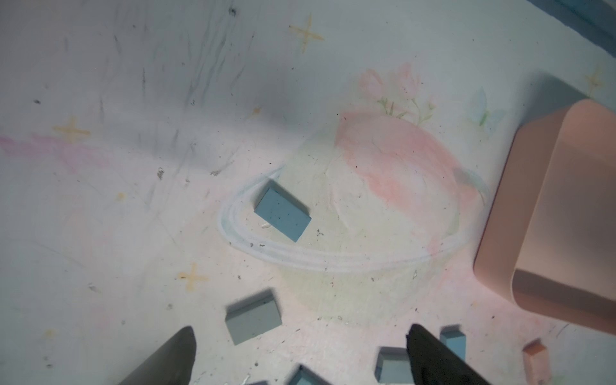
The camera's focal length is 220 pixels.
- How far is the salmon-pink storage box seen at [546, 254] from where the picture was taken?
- 250 mm
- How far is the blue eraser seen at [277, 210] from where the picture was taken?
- 184 mm
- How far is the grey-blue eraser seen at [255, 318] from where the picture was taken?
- 189 mm
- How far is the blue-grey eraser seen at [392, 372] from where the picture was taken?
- 222 mm
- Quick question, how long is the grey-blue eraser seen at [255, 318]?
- 45 mm
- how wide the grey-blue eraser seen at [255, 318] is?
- 27 mm
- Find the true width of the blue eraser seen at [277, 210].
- 25 mm
